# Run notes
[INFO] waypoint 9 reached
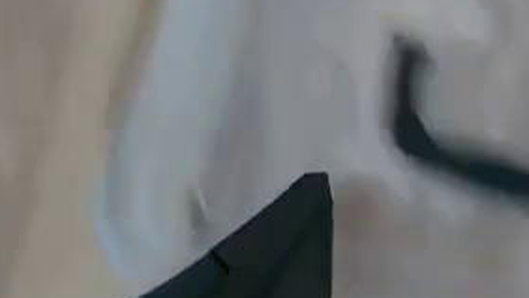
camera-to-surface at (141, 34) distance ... 20.9 centimeters
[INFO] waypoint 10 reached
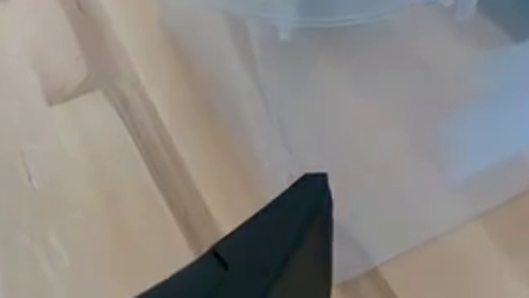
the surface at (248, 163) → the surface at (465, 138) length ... 10.9 centimeters
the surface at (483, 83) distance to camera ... 17.9 centimeters
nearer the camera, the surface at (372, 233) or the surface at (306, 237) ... the surface at (306, 237)
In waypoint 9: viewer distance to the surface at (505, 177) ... 18.8 centimeters
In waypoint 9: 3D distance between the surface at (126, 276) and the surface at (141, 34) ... 7.7 centimeters
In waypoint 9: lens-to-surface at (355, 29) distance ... 20.0 centimeters
